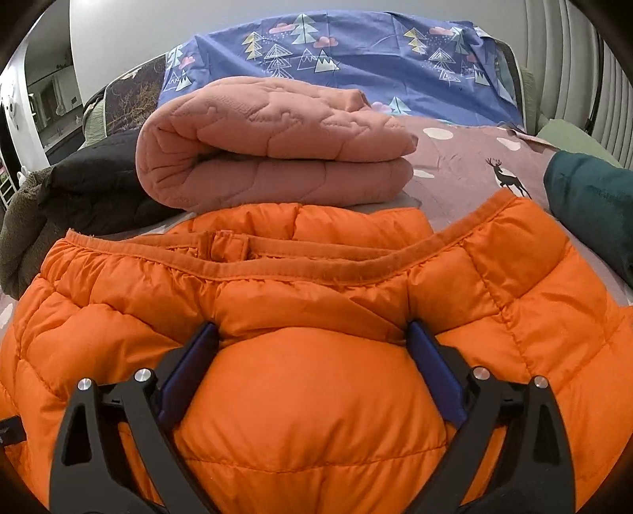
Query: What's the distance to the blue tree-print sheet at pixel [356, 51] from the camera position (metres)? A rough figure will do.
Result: 0.61
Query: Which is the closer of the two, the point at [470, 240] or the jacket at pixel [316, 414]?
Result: jacket at pixel [316, 414]
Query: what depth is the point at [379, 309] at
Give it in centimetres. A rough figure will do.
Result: 10
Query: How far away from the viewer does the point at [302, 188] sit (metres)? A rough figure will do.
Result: 0.17
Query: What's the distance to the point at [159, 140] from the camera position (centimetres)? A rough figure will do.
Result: 12
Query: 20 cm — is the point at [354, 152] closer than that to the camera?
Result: Yes
